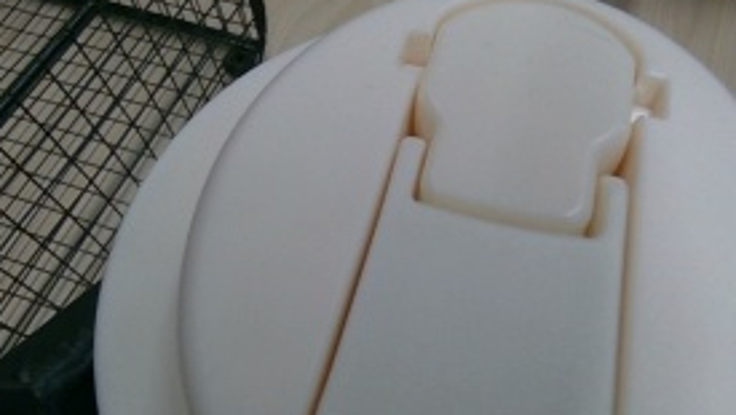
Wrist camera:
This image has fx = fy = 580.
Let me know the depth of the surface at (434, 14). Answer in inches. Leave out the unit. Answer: 3.2
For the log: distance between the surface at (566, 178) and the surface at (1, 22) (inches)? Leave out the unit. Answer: 13.9
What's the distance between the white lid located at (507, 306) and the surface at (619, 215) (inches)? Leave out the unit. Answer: 0.7
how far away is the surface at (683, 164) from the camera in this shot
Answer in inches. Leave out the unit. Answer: 2.6
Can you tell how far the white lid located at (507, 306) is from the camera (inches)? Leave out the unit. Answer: 2.3
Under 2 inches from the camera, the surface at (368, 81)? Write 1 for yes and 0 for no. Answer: 0
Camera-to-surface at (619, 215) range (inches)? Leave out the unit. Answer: 2.5
